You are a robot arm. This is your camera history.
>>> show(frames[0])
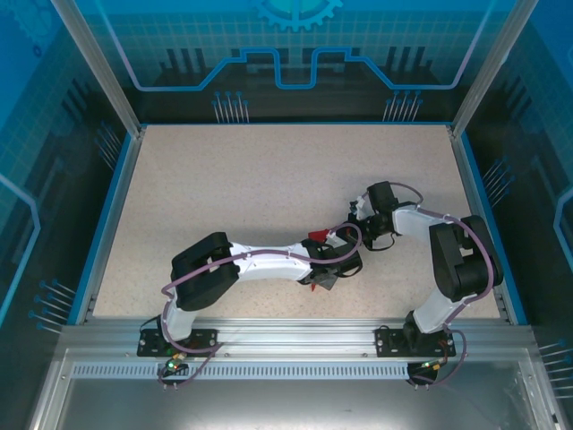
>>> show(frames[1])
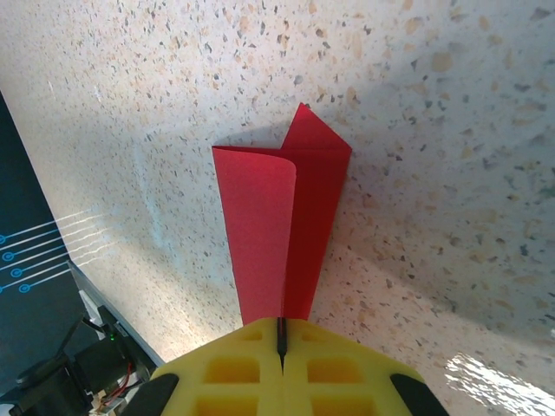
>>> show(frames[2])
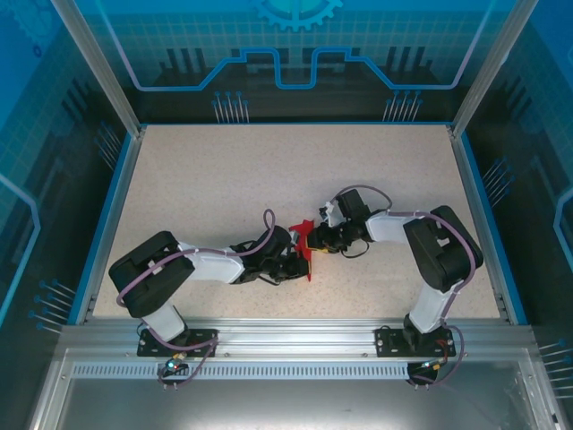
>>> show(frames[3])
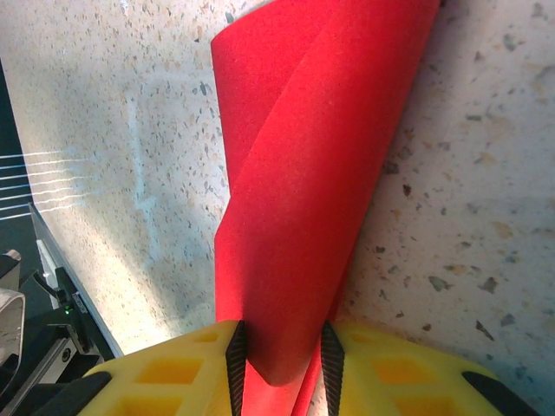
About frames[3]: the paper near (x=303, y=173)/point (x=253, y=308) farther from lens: point (x=253, y=308)
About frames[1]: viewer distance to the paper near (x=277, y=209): 126 mm
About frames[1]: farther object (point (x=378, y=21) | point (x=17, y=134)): point (x=17, y=134)
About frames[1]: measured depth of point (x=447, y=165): 80 mm
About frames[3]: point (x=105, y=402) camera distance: 54 mm
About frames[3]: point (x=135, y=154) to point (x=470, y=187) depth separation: 118 mm
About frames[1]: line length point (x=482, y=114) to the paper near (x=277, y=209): 73 mm
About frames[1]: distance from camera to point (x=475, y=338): 91 mm
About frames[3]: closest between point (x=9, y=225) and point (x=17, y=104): point (x=17, y=104)
